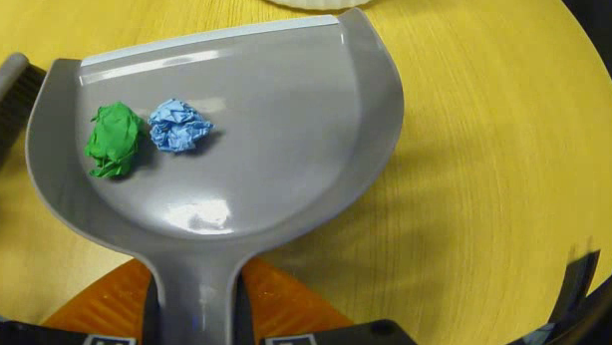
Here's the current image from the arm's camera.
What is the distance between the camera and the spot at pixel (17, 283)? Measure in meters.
Roughly 0.174 meters from the viewpoint.
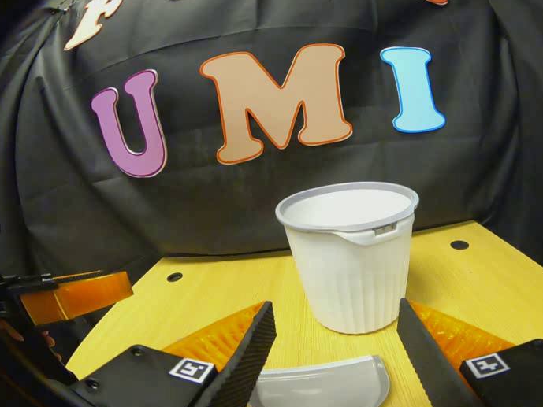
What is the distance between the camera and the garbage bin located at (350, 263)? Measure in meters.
Roughly 0.309 meters from the viewpoint.
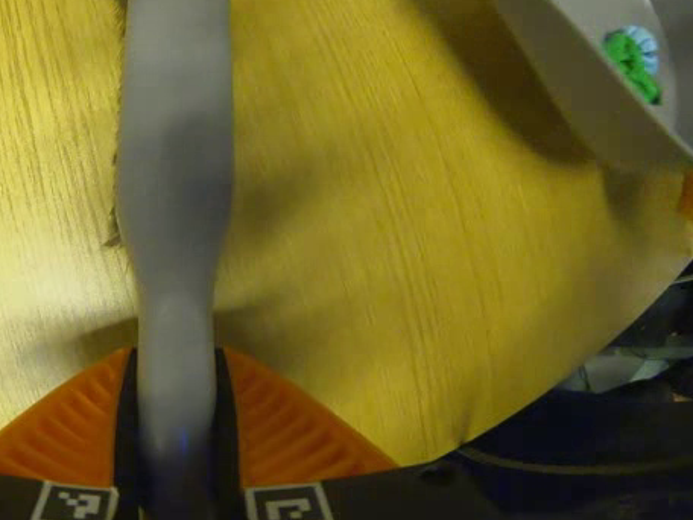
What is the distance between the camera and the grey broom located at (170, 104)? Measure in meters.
Roughly 0.109 meters from the viewpoint.
